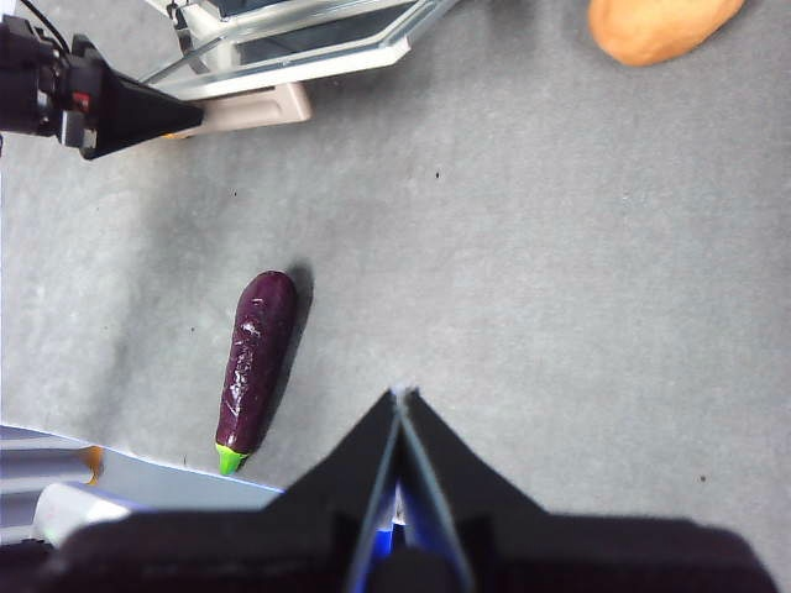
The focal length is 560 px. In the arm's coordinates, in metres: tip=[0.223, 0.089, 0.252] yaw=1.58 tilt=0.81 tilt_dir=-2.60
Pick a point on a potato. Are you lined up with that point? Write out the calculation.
Potato: pixel (656, 24)
Where the gripper would land if lowered vertically: (591, 446)
Error right in the picture ≈ 0.068 m
Error up in the picture ≈ 0.234 m
Picture right, in the arm's axes = (cos(yaw), sin(yaw)) = (cos(1.58), sin(1.58)) = (-0.009, 1.000)
Picture up, in the arm's axes = (-sin(yaw), cos(yaw)) = (-1.000, -0.009)
Move = error right · picture right + error up · picture up = 0.068 · (-0.009, 1.000) + 0.234 · (-1.000, -0.009) = (-0.235, 0.066) m
Target = tip + move = (0.223, 0.089) + (-0.235, 0.066) = (-0.012, 0.155) m
Length of the move = √((-0.235)² + 0.066²) = 0.244 m
Lined up (within 0.02 m)? 0.244 ≥ 0.02, so no
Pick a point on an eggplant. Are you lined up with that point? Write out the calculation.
Eggplant: pixel (257, 360)
Where the gripper would land if lowered vertically: (591, 446)
Error right in the picture ≈ -0.241 m
Error up in the picture ≈ 0.065 m
Picture right, in the arm's axes = (cos(yaw), sin(yaw)) = (cos(1.58), sin(1.58)) = (-0.009, 1.000)
Picture up, in the arm's axes = (-sin(yaw), cos(yaw)) = (-1.000, -0.009)
Move = error right · picture right + error up · picture up = -0.241 · (-0.009, 1.000) + 0.065 · (-1.000, -0.009) = (-0.063, -0.242) m
Target = tip + move = (0.223, 0.089) + (-0.063, -0.242) = (0.160, -0.153) m
Length of the move = √((-0.063)² + (-0.242)²) = 0.250 m
Lined up (within 0.02 m)? 0.250 ≥ 0.02, so no
